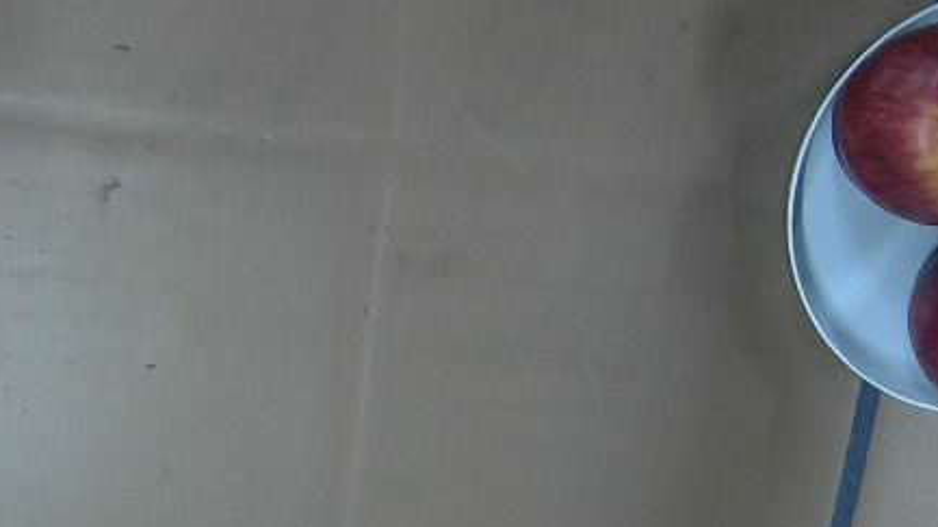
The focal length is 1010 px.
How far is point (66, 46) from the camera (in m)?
0.434
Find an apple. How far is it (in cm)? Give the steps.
Position in the image: (928, 113)
Opposite edges: (927, 27), (927, 222)
Size in the image = 222 − 27 = 195 px
Real size ≈ 7.5 cm
Depth = focal length × real size ÷ size in the image = 1010 × 7.5 ÷ 195 = 38.8 cm
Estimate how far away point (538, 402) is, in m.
0.461
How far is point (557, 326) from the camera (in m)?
0.456
